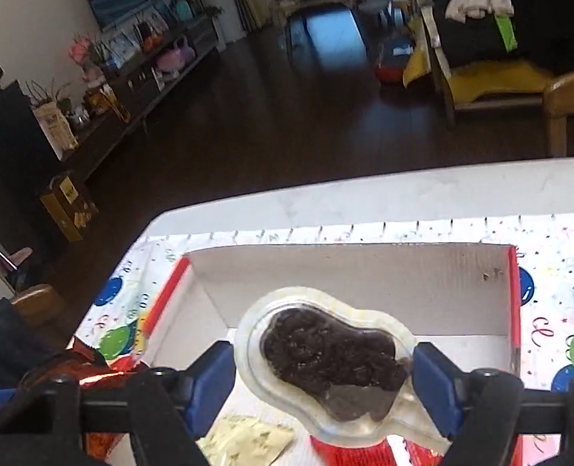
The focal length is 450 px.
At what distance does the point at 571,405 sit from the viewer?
7.1cm

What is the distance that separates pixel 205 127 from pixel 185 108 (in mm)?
552

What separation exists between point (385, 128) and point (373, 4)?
202.0 cm

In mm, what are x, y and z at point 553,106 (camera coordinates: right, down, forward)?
(434, -214, 636)

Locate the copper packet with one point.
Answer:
[92,373]

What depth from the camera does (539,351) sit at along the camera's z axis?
328mm

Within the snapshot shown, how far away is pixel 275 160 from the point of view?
7.389ft

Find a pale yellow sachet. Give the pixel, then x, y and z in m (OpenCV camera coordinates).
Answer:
(244, 446), at (-0.034, 0.160, 0.315)

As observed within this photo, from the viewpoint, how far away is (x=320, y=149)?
7.224 feet

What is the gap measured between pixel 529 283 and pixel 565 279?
3.6 centimetres

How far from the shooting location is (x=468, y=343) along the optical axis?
359 millimetres

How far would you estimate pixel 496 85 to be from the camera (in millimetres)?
1740

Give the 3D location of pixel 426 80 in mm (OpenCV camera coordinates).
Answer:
(791, -888, 2432)

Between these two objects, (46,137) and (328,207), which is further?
(46,137)

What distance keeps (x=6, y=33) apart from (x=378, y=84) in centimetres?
238.0

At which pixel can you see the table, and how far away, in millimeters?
[335, 208], 565 millimeters

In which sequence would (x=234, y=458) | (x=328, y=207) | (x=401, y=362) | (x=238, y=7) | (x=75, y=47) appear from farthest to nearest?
(x=238, y=7) > (x=75, y=47) > (x=328, y=207) > (x=234, y=458) > (x=401, y=362)

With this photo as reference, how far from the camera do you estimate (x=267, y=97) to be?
2926mm

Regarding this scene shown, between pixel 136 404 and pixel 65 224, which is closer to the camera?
pixel 136 404

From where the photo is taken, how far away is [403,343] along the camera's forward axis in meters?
0.139

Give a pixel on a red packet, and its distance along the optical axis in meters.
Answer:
(360,458), 0.286 meters
